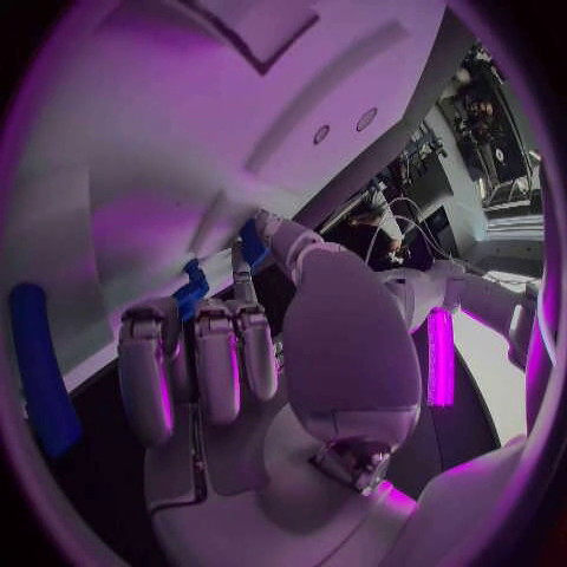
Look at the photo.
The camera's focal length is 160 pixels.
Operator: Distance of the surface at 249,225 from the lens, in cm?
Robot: Roughly 12.4 centimeters.
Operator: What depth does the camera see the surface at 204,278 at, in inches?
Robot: That's 5.1 inches.
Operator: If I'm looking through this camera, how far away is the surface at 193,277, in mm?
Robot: Roughly 122 millimeters from the viewpoint.
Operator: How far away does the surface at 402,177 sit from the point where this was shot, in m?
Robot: I'd say 0.534 meters.
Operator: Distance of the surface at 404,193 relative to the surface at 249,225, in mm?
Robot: Roughly 831 millimeters.
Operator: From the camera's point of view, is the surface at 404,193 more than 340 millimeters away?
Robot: yep
